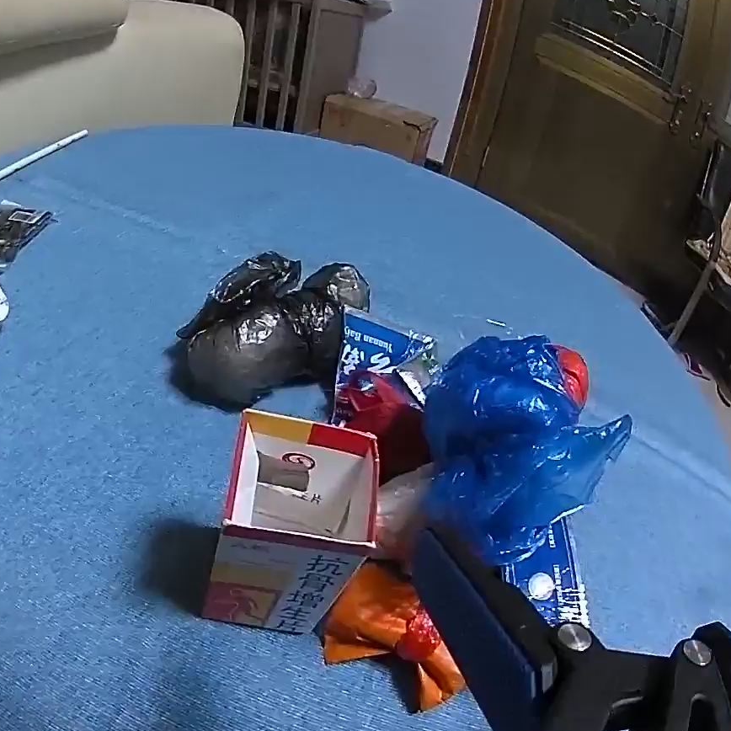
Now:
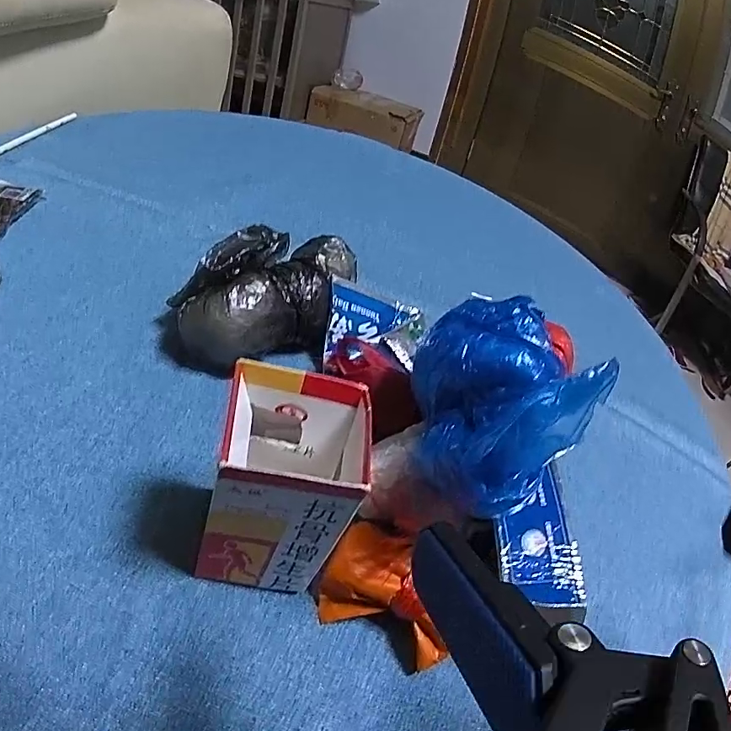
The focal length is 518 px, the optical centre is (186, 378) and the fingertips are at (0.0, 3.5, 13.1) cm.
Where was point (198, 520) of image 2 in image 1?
[204, 565]
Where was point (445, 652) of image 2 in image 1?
[448, 689]
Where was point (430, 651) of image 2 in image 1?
[434, 692]
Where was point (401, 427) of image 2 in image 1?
[411, 467]
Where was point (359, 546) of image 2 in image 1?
[366, 590]
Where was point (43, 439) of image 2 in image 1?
[52, 476]
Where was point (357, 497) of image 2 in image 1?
[362, 552]
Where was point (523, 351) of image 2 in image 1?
[536, 396]
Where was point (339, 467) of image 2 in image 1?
[346, 516]
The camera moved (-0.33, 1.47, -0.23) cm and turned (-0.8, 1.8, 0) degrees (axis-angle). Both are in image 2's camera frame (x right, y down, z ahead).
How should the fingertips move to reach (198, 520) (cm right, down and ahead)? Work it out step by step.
Same point in image 1: (204, 565)
Lens distortion: too large to triangulate
Depth ≈ 22.2 cm
Right of the camera ≈ 0.5 cm
Down from the camera ≈ 6.3 cm
Offset = (right, down, depth) − fingertips = (0.5, 6.3, 22.2) − (0.0, 3.5, 13.1) = (0.5, 2.8, 9.1) cm
Would the fingertips close on that exact spot? no
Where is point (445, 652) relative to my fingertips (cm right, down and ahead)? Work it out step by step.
Same point in image 1: (448, 689)
Lens distortion: too large to triangulate
Depth ≈ 17.2 cm
Right of the camera ≈ 10.6 cm
Down from the camera ≈ 11.2 cm
Offset = (right, down, depth) − fingertips = (10.6, 11.2, 17.2) − (0.0, 3.5, 13.1) = (10.6, 7.7, 4.1) cm
Would the fingertips close on that exact spot? no
